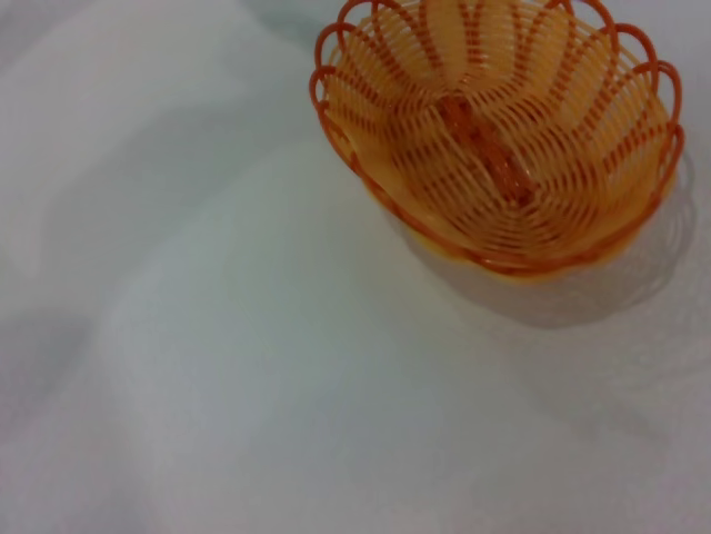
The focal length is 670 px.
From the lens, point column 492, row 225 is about 0.292 meters away.
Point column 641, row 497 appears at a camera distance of 0.240 meters.
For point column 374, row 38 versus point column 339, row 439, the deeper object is point column 374, row 38.
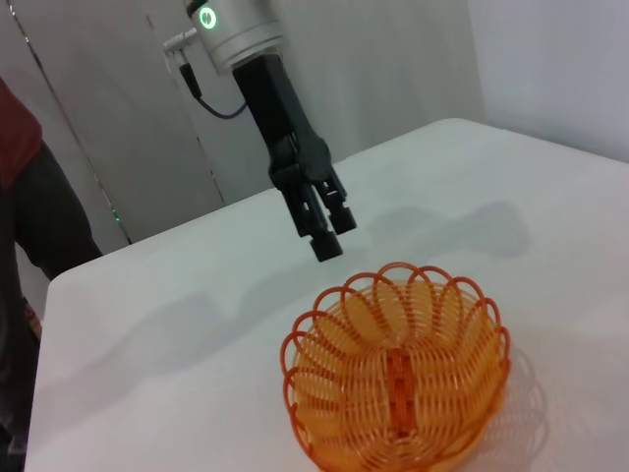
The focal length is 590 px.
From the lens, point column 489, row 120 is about 0.849 meters away.
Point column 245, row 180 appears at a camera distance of 2.122 meters.
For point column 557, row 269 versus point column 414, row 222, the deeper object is point column 414, row 222.
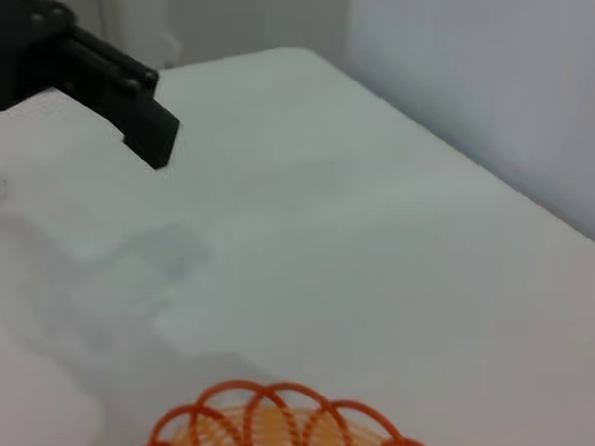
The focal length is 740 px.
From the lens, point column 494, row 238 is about 0.542 meters away.
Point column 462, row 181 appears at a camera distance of 0.605 meters.
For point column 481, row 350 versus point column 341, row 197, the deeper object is point column 341, row 197.
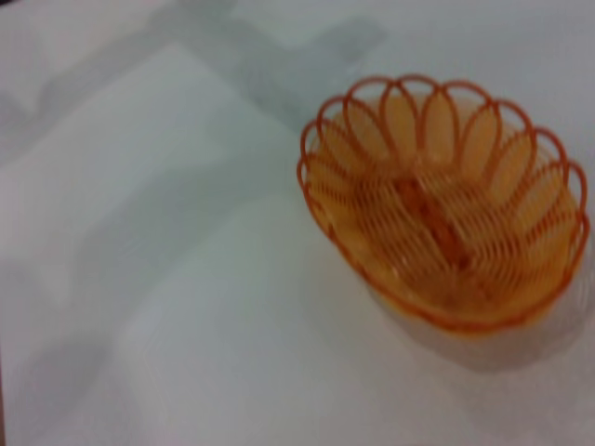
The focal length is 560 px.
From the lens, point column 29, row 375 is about 0.337 meters away.
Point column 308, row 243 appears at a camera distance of 0.370 meters.
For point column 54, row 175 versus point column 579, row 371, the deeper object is point column 54, row 175.
